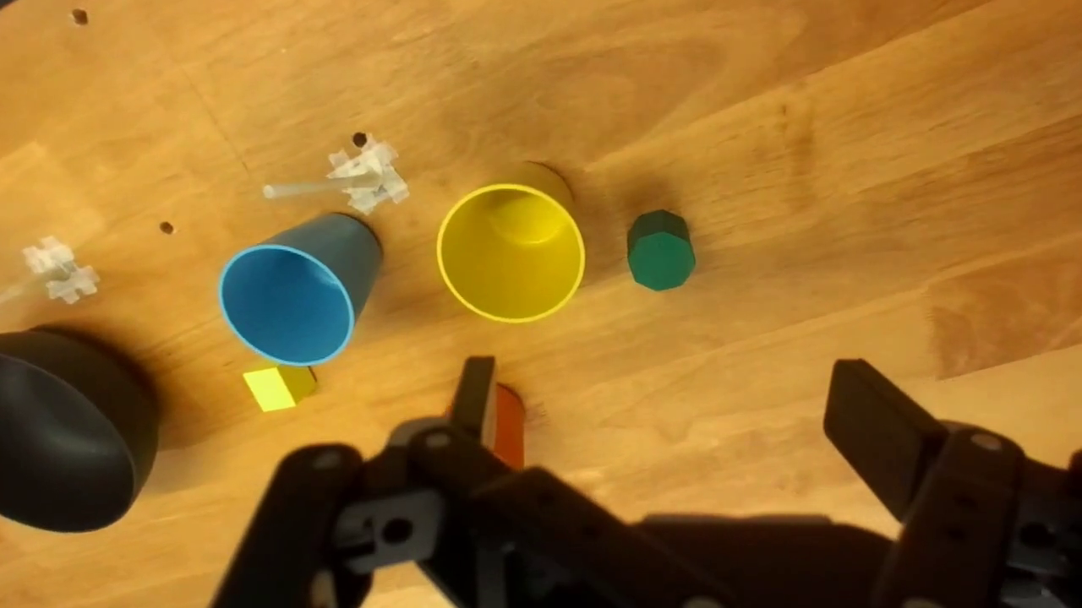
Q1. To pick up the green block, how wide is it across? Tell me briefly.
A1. It's about 3.7 cm across.

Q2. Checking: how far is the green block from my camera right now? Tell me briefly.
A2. Somewhere near 36.2 cm.

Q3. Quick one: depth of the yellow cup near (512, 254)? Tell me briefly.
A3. Somewhere near 39.0 cm.

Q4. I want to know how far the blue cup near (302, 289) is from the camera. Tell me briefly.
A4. Approximately 41.5 cm.

